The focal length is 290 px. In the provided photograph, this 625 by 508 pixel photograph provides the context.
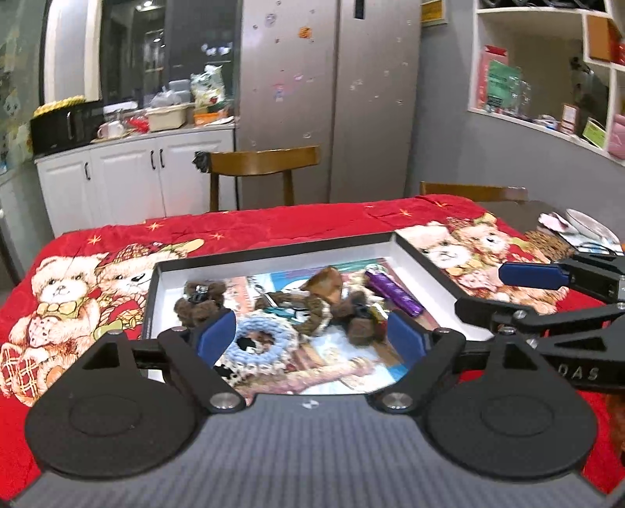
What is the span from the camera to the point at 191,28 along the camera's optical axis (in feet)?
4.852

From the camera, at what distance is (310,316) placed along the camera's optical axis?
278 mm

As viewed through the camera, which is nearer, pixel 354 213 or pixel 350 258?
pixel 350 258

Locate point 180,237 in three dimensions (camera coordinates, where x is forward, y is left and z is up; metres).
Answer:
(0.450, 0.218, 0.014)

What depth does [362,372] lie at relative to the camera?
0.240 metres

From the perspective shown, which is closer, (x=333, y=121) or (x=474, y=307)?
(x=474, y=307)

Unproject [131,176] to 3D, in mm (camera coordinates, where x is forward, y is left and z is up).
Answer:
(1443, 1060, 406)

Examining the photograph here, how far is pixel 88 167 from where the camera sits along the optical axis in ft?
4.321

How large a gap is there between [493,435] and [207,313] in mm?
258

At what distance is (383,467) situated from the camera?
0.124ft

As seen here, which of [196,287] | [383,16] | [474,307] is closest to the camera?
[474,307]

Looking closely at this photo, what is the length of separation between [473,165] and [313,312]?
1.254m

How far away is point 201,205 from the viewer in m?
1.680

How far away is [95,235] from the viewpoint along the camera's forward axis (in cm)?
43.2

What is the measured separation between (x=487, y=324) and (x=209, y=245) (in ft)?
1.273

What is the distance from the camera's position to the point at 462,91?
3.739 ft

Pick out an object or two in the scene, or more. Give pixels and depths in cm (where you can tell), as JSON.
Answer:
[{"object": "pale blue knitted ring", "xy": [259, 344]}, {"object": "brown plush hair tie", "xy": [200, 300]}, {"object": "red teddy-bear cloth", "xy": [249, 227], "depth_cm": 48.4}]

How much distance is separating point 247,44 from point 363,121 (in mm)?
681
